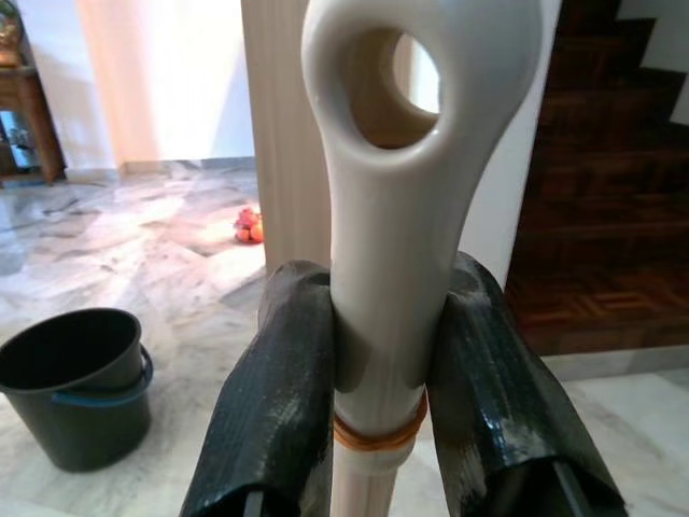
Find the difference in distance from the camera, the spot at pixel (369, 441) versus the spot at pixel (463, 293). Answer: My estimate is 0.9 inches.
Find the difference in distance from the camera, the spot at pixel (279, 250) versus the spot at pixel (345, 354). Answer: My estimate is 50.5 inches.
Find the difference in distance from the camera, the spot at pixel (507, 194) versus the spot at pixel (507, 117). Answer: My estimate is 32.5 inches.
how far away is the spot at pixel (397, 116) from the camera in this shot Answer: Maybe 2.5 inches.
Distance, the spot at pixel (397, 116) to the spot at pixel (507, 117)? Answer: Best guess: 0.7 inches.
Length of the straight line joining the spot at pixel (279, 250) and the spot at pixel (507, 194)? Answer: The distance is about 28.5 inches.
